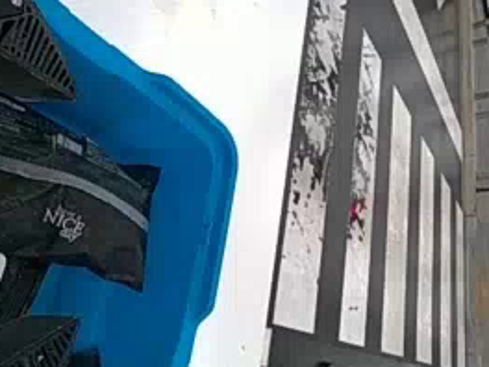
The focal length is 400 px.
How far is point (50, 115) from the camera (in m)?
0.242
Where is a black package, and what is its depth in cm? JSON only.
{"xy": [21, 191], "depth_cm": 18.7}
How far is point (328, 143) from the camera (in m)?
2.399
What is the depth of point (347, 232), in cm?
252.8
